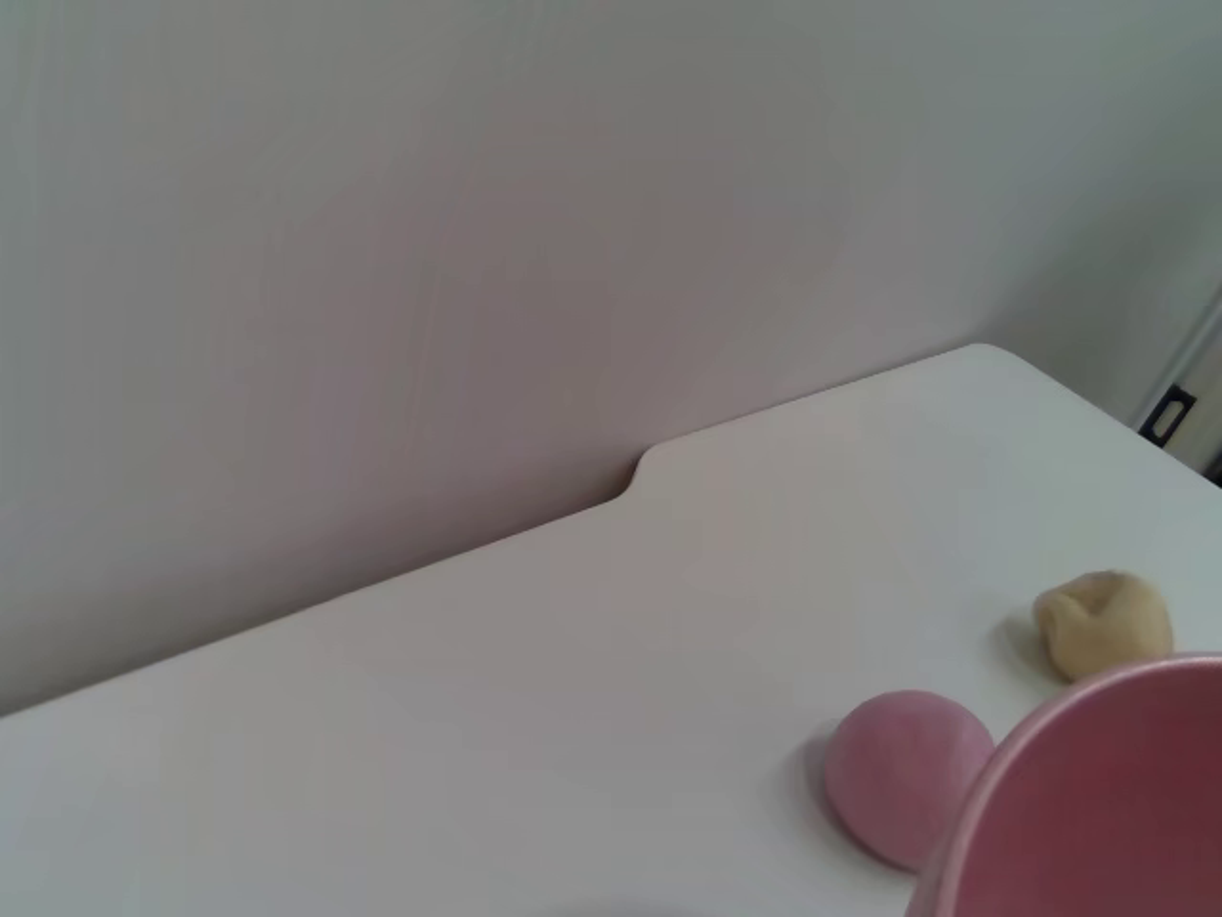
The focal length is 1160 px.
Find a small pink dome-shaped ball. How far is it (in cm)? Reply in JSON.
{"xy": [905, 759], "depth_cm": 40.1}
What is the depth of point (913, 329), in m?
0.74
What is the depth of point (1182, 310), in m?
1.24
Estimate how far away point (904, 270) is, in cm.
67.3
